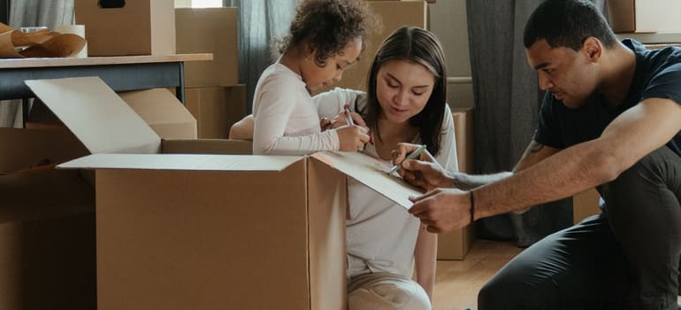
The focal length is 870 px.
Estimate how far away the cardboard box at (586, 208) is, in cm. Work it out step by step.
Endpoints: (595, 189), (575, 223)
Actual size ≈ 13.7 cm
Apparent size = sqrt((595 - 575)^2 + (223 - 189)^2) = 39 px
Distance from the camera = focal length * actual size / apparent size = 870 * 13.7 / 39 = 305.6 cm
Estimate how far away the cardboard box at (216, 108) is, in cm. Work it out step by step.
Endpoints: (185, 107), (247, 107)
Actual size ≈ 24.0 cm
Apparent size = 247 - 185 = 62 px
Distance from the camera = focal length * actual size / apparent size = 870 * 24.0 / 62 = 336.8 cm
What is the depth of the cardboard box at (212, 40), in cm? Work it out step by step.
Endpoints: (206, 8), (206, 86)
Actual size ≈ 30.5 cm
Apparent size = 86 - 8 = 78 px
Distance from the camera = focal length * actual size / apparent size = 870 * 30.5 / 78 = 340.2 cm
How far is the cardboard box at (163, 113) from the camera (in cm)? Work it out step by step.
Endpoints: (119, 94), (197, 137)
Actual size ≈ 23.6 cm
Apparent size = sqrt((197 - 119)^2 + (137 - 94)^2) = 89 px
Distance from the camera = focal length * actual size / apparent size = 870 * 23.6 / 89 = 230.7 cm
